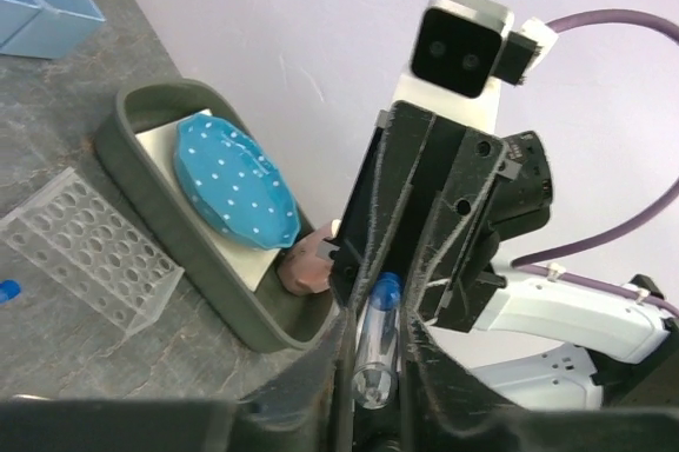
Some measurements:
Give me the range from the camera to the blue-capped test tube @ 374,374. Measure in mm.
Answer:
120 mm.
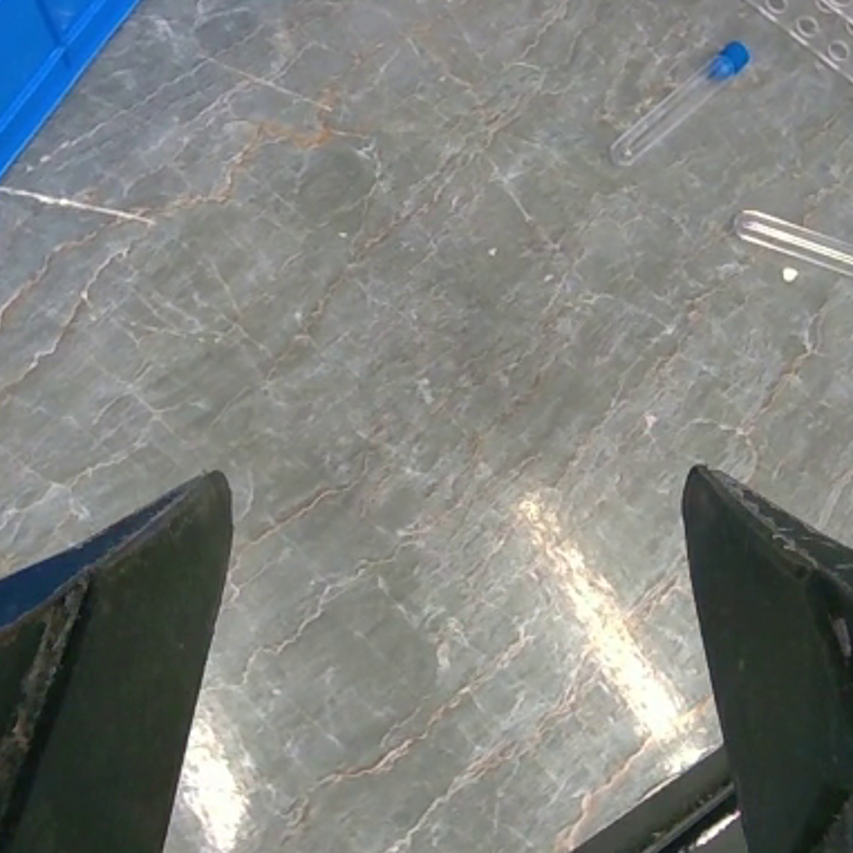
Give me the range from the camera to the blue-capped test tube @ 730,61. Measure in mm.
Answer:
404 mm.
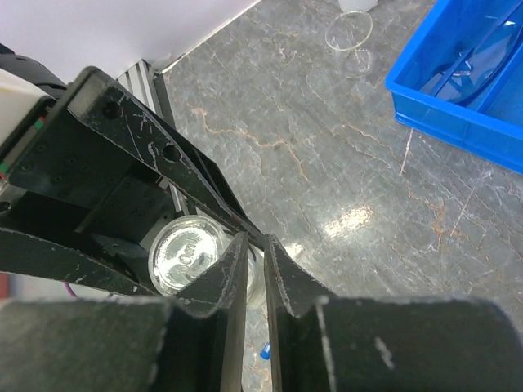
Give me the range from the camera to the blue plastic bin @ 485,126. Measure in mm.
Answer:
286 mm.
